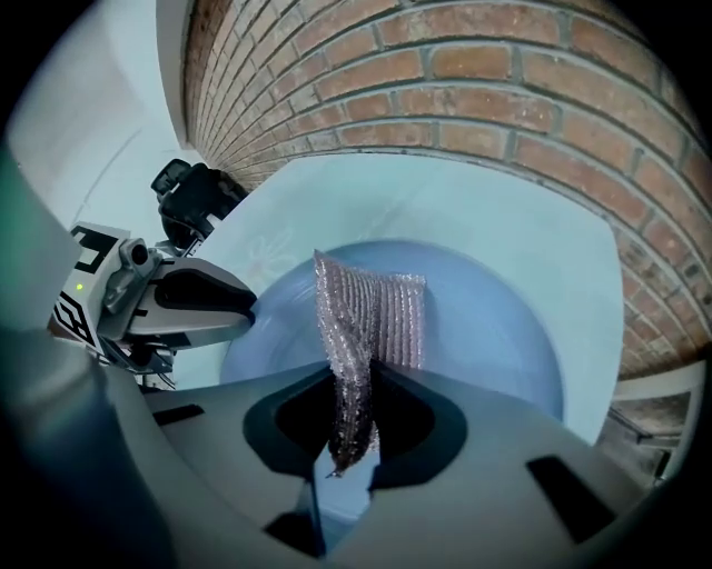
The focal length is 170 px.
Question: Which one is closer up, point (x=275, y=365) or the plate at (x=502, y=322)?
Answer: plate at (x=502, y=322)

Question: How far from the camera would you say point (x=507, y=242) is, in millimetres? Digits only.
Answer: 129

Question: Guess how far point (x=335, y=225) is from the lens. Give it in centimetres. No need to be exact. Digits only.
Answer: 22

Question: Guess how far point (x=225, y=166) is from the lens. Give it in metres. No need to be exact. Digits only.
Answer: 1.09

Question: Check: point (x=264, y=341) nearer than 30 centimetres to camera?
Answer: yes

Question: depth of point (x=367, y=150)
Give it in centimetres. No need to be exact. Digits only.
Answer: 32

